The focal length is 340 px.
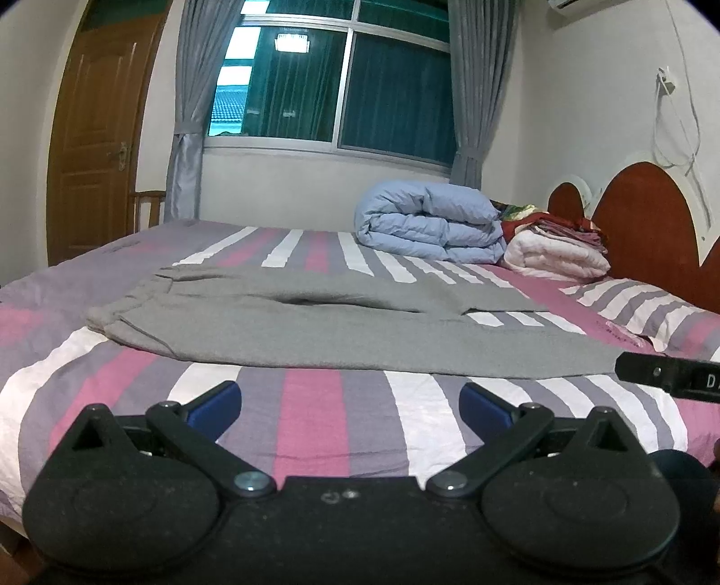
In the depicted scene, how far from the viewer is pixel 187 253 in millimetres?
791

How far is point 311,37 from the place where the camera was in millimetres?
1569

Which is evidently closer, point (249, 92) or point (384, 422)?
point (384, 422)

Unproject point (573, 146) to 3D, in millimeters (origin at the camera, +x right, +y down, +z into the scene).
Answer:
(1198, -879, 1381)

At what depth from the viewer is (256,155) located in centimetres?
173.6

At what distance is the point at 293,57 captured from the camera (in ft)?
5.271

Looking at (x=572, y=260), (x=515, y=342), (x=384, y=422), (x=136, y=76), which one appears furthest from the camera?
(x=136, y=76)

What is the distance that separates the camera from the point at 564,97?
1378 millimetres

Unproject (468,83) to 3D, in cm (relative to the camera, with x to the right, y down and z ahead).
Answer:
(71.5, -139.8, 166.0)

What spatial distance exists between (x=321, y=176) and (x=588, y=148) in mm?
1511

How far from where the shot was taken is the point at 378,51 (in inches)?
65.59

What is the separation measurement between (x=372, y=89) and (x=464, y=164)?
2.416 feet

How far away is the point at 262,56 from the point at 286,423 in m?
2.148

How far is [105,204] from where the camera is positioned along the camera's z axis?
1568 mm

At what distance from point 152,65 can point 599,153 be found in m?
2.546

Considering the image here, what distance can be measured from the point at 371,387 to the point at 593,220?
4.897ft

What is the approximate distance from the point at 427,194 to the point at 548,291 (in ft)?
1.681

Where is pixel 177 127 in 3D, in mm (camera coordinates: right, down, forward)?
(-982, -1005, 1491)

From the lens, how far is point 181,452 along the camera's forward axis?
6.8 centimetres

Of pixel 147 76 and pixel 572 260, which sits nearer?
pixel 572 260

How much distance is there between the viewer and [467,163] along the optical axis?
1846mm

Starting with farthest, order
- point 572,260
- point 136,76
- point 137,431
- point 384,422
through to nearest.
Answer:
point 136,76, point 572,260, point 384,422, point 137,431
